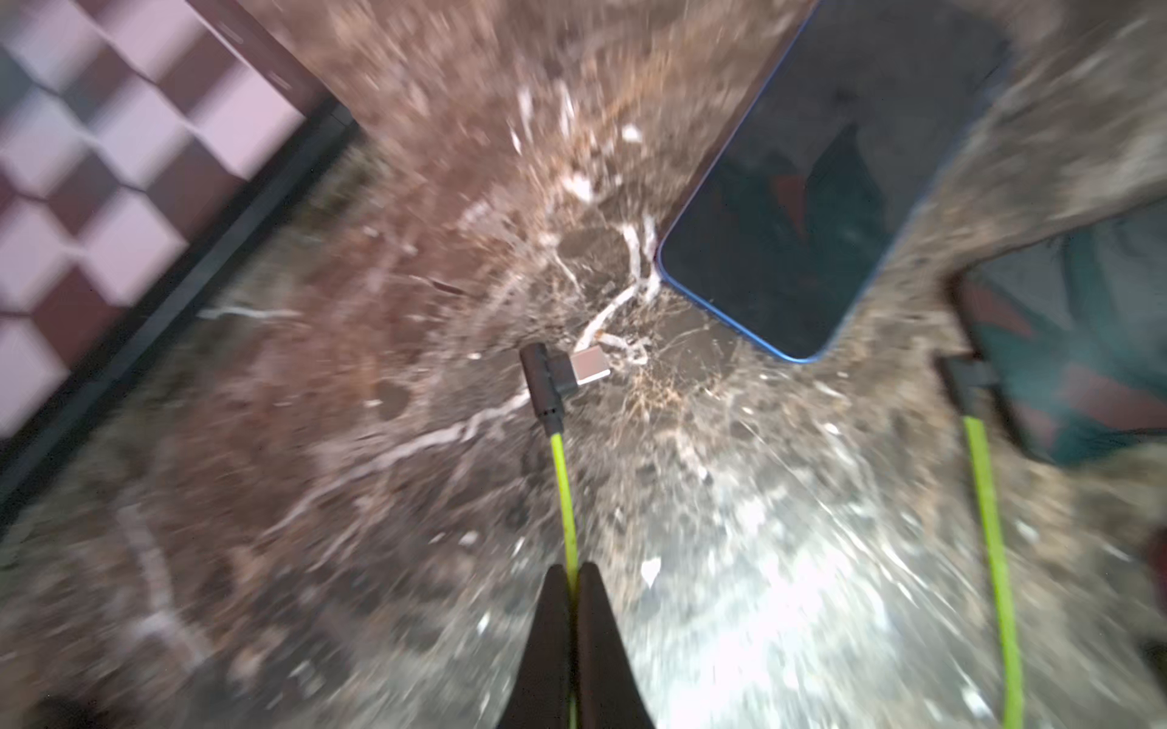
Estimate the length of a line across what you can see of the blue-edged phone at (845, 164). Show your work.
Actual span ≈ 7.0 cm
Edges: (753, 102), (912, 209)
Span in pixels = √((912 − 753)² + (209 − 102)²) = 192 px
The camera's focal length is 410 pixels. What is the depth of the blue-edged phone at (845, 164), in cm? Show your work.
Distance from the camera = focal length × actual span / span in pixels = 410 × 7.0 / 192 = 14.9 cm
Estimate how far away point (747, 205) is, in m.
0.16
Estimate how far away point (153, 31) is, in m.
0.17
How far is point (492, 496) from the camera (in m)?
0.16
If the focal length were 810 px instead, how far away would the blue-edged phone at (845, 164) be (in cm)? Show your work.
Distance from the camera = focal length × actual span / span in pixels = 810 × 7.0 / 192 = 29.5 cm
